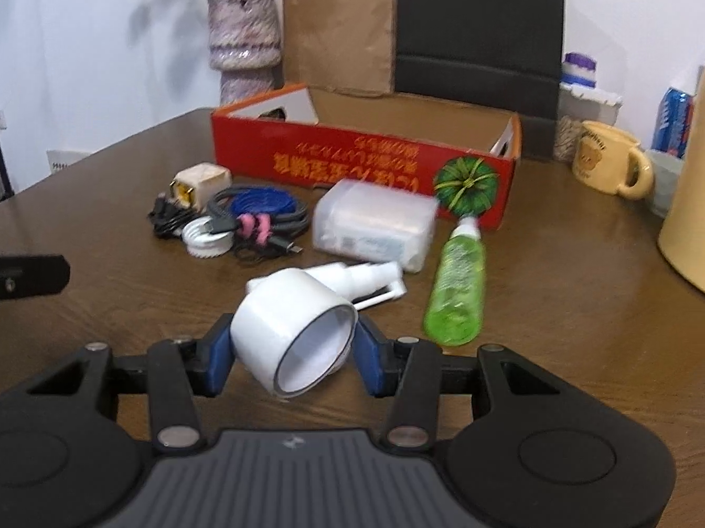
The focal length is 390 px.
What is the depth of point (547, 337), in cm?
20.9
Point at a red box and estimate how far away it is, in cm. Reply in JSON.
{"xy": [298, 134], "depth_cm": 38.3}
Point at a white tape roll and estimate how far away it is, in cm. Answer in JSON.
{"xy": [292, 328], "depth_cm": 11.4}
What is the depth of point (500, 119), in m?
0.47
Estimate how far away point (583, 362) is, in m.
0.19
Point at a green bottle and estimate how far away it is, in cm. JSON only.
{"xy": [452, 319], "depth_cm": 20.5}
